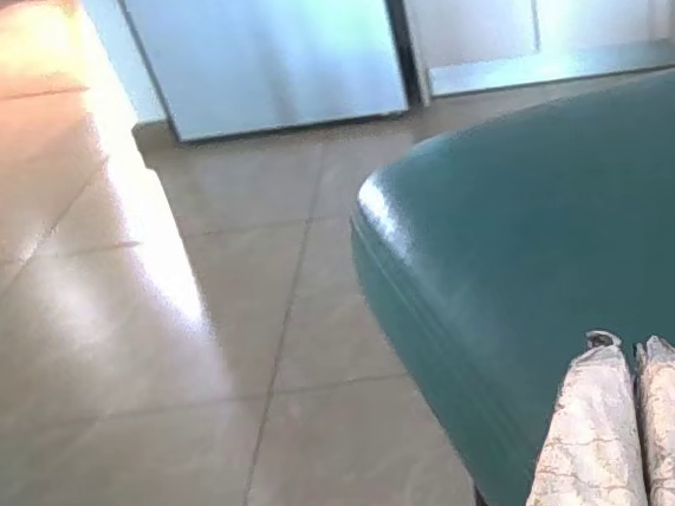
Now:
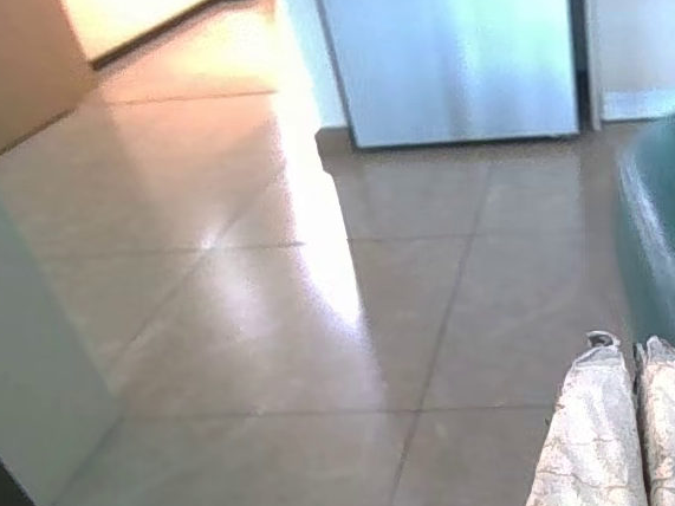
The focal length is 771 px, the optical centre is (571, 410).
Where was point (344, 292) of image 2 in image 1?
[184, 288]
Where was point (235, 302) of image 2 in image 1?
[66, 309]
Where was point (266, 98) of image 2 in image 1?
[75, 96]
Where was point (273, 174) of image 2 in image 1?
[92, 174]
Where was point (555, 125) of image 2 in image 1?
[384, 104]
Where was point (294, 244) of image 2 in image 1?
[126, 244]
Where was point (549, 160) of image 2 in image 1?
[382, 138]
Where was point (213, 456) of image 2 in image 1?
[59, 465]
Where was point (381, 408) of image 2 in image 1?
[232, 396]
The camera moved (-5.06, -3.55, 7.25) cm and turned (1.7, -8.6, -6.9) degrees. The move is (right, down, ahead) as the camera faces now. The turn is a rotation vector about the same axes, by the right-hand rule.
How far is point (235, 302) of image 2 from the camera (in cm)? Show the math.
Same point in image 1: (66, 309)
Lens distortion: too large to triangulate
Depth: about 151.6 cm
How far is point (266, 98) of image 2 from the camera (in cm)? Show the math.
Same point in image 1: (75, 96)
Lens distortion: too large to triangulate
Depth: about 262.1 cm
